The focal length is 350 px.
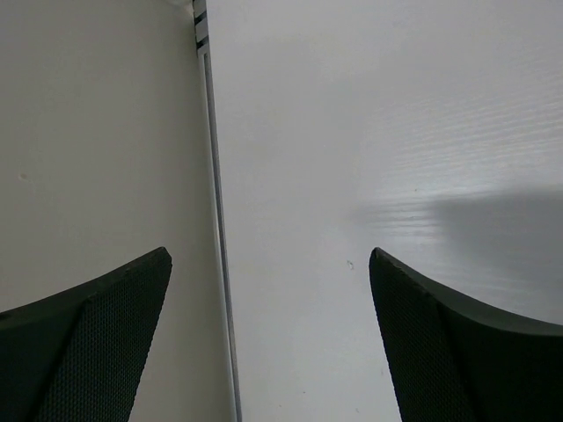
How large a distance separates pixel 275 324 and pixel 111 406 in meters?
0.24

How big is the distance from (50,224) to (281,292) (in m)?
0.22

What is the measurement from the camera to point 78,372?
82 millimetres

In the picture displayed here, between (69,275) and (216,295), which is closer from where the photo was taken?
(69,275)

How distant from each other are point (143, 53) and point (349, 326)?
0.36 m

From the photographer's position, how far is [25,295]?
301mm

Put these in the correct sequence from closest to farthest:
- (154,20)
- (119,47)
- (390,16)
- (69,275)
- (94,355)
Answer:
1. (94,355)
2. (390,16)
3. (69,275)
4. (119,47)
5. (154,20)

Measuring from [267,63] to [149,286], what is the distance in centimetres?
25.4

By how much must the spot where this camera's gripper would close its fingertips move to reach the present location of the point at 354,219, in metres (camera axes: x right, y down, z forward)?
(0.062, -0.013, 0.113)

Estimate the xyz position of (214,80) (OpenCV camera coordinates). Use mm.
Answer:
(-72, -144, 371)

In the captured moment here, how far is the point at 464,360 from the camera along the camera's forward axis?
0.231 feet

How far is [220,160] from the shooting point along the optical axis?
14.68 inches

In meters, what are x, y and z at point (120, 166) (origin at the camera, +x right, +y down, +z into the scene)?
(-0.171, -0.050, 0.364)

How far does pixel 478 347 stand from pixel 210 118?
390mm

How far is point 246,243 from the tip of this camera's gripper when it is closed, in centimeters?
20.4

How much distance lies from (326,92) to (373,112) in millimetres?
46

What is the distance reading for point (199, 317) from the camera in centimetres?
42.4

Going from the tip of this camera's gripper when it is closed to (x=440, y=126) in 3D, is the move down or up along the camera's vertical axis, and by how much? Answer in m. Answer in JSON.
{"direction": "up", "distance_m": 0.072}

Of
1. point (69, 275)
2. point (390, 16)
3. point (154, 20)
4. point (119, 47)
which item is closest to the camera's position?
point (390, 16)

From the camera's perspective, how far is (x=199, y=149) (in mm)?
434

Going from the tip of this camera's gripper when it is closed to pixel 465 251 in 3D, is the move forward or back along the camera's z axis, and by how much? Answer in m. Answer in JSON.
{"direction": "forward", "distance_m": 0.060}

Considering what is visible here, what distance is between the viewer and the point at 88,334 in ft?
0.28

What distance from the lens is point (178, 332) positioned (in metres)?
0.41

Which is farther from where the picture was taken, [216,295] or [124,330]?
[216,295]

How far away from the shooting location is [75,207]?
1.088ft

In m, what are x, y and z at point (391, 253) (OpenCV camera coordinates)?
(0.078, 0.028, 0.244)

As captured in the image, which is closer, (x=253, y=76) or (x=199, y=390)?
(x=253, y=76)
